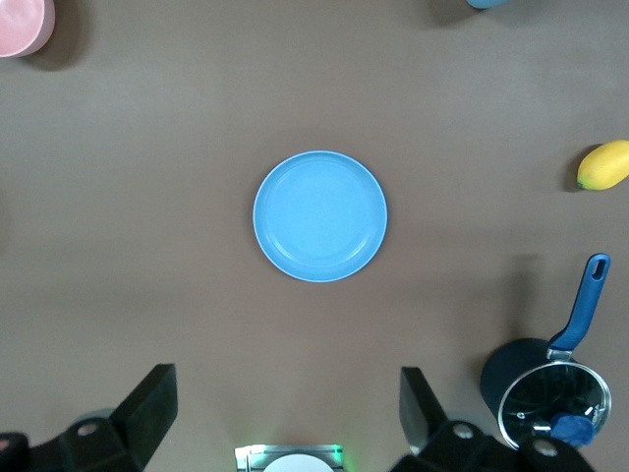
> How far do the fingertips need to slide left or right to match up with the blue plate at (320, 216) in m?
Approximately 0.021 m to the right.
> How far is the blue plate at (320, 216) in front of your fingers, counting only the direction they point in m?
0.427 m.
